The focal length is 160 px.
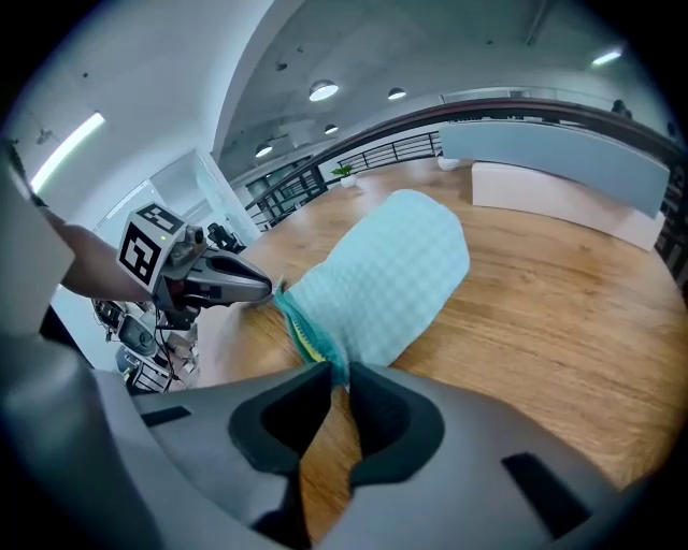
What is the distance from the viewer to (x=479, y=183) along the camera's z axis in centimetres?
17.0

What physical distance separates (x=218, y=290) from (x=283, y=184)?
1.784 metres

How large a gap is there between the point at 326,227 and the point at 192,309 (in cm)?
29.0

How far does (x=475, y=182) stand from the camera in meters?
0.175

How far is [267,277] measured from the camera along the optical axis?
0.210m

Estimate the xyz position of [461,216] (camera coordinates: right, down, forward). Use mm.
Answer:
(166, -92, 191)

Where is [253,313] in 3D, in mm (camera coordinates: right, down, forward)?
(-133, 46, 218)

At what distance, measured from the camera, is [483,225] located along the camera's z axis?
0.162 meters

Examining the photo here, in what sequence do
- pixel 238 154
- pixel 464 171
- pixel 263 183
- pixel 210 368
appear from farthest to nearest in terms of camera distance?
pixel 263 183, pixel 238 154, pixel 464 171, pixel 210 368

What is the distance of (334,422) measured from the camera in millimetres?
87

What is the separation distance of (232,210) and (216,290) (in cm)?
300.9

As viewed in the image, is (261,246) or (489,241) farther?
(261,246)

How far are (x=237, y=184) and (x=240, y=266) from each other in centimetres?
539.6

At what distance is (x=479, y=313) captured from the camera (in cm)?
10.1

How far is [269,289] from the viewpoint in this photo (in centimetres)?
20.4

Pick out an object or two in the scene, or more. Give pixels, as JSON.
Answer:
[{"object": "pouch", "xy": [386, 275]}]

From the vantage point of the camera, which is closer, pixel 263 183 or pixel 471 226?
pixel 471 226

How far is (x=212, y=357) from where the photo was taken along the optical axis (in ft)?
0.602
